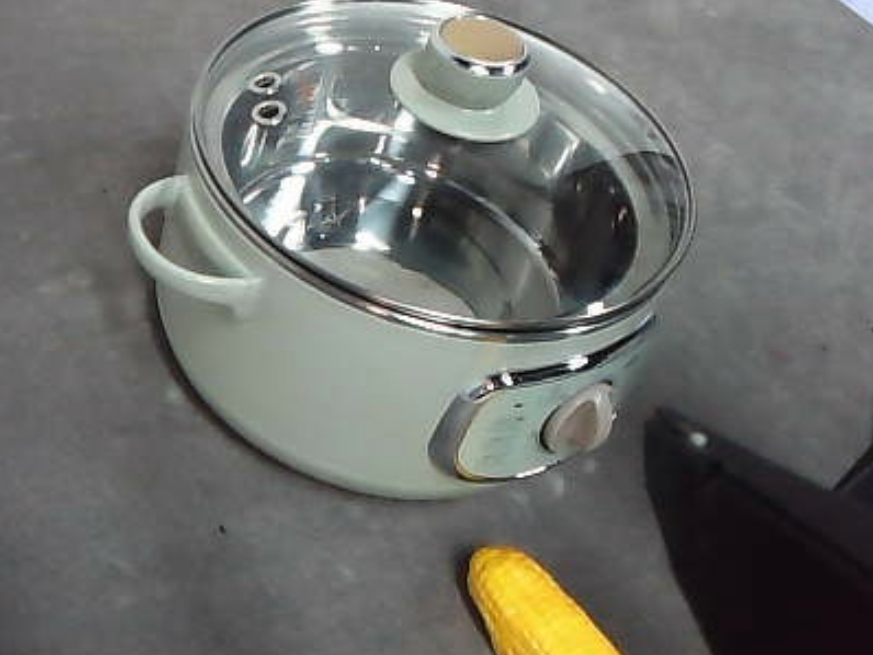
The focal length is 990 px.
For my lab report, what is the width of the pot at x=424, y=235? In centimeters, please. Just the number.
23
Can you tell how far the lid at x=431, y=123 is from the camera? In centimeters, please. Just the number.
43
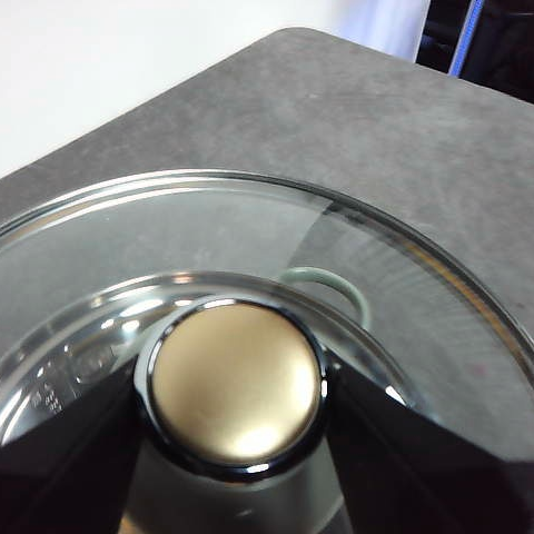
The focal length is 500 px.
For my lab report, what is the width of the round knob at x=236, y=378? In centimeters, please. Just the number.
4
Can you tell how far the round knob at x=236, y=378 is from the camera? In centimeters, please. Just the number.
10
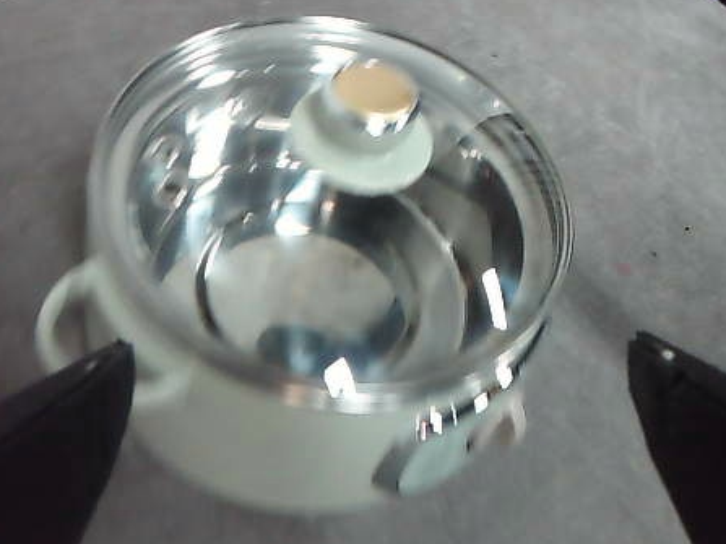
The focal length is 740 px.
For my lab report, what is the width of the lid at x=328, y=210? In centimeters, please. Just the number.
24
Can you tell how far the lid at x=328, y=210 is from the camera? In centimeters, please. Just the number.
50
